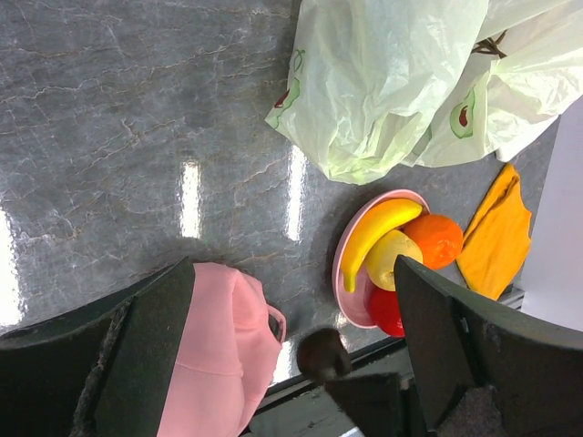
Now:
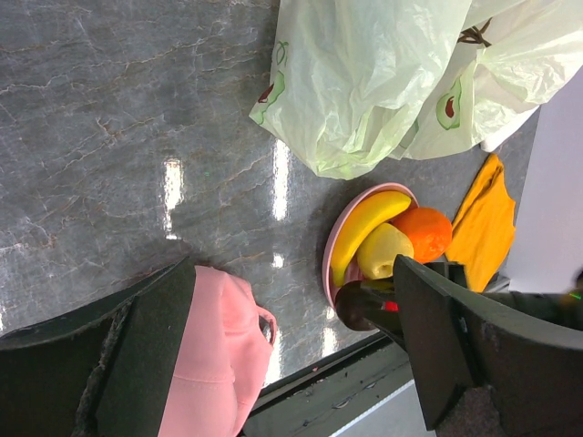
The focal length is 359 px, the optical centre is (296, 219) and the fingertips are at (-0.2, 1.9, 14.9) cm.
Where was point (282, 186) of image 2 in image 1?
[296, 189]
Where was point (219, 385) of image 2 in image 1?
[227, 378]
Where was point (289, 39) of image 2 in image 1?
[306, 47]
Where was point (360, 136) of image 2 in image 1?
[373, 142]
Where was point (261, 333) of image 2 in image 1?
[271, 332]
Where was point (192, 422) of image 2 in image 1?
[201, 412]
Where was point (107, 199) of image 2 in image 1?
[128, 196]
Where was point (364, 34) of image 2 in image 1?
[378, 43]
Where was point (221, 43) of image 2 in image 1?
[241, 50]
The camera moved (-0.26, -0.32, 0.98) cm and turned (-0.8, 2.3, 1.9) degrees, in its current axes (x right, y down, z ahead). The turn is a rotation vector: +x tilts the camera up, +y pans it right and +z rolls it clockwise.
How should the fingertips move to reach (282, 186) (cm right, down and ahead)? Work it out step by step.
Match in image 1: (296, 189)
Lens distortion: small
Corrected for the turn = (296, 189) rotated by (0.8, -2.3, -1.9) degrees = (280, 184)
Shift in x = 280 - 282 = -2 px, too small to triangulate
Estimated depth ≈ 39.0 cm
Right of the camera = (x - centre x) × depth / focal length = (282 - 296) × 39.0 / 359 = -1.5 cm
Down from the camera = (y - centre y) × depth / focal length = (186 - 219) × 39.0 / 359 = -3.6 cm
Offset = (right, down, depth) - fingertips = (-1.5, -3.6, 39.0) - (-0.2, 1.9, 14.9) = (-1.3, -5.5, 24.1) cm
Would the fingertips close on that exact spot? no
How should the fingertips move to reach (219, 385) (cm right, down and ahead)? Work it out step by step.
Match in image 1: (227, 378)
Lens distortion: small
Corrected for the turn = (227, 378) rotated by (0.8, -2.3, -1.9) degrees = (218, 376)
Shift in y = 376 - 385 = -9 px, too small to triangulate
Estimated depth ≈ 26.9 cm
Right of the camera ≈ -5.9 cm
Down from the camera ≈ 12.6 cm
Offset = (right, down, depth) - fingertips = (-5.9, 12.6, 26.9) - (-0.2, 1.9, 14.9) = (-5.7, 10.7, 12.0) cm
Would the fingertips close on that exact spot? no
